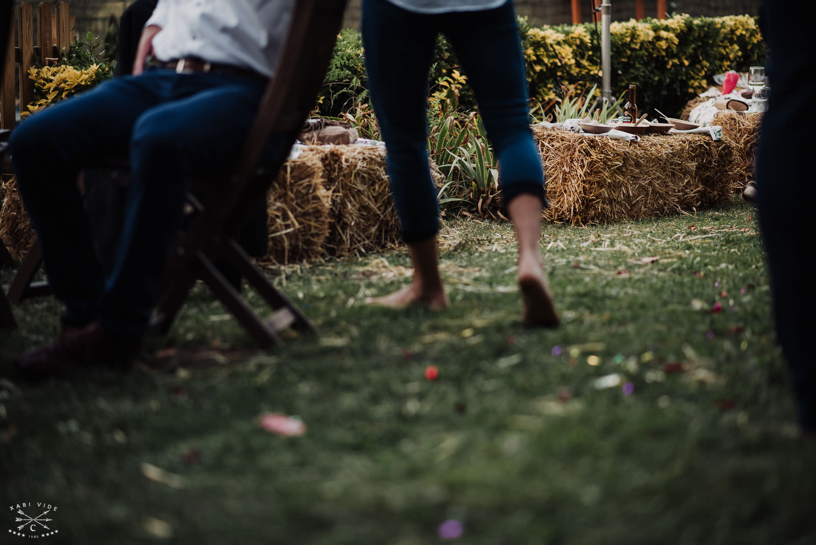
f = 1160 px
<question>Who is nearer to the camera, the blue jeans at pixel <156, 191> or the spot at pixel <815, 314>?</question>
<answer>spot at pixel <815, 314></answer>
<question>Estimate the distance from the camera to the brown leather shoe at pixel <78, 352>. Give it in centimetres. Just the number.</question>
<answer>257</answer>
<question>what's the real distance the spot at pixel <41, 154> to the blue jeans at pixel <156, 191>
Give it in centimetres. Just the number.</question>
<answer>31</answer>
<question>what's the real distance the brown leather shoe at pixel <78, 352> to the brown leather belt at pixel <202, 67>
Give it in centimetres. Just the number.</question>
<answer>75</answer>
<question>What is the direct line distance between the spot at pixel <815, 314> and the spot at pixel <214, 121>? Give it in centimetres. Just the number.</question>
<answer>133</answer>
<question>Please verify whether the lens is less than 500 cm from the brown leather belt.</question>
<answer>yes</answer>
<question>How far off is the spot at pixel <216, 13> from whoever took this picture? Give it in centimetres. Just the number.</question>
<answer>280</answer>
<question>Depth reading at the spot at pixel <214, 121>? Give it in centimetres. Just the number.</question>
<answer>259</answer>
